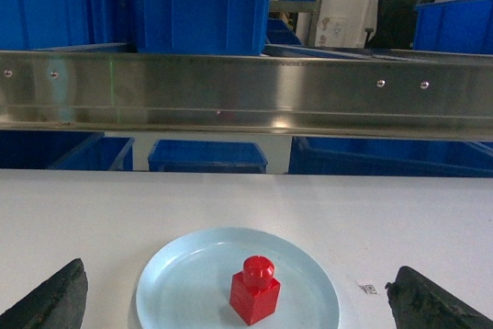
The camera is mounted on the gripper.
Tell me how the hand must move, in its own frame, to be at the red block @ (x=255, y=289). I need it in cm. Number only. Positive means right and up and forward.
3.0, -15.2, 14.7
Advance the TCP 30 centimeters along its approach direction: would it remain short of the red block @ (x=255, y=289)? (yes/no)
no
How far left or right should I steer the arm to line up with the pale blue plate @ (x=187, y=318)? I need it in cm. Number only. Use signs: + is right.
-2.8
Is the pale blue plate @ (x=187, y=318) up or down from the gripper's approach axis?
down
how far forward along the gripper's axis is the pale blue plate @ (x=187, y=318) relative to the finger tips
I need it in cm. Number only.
14.9
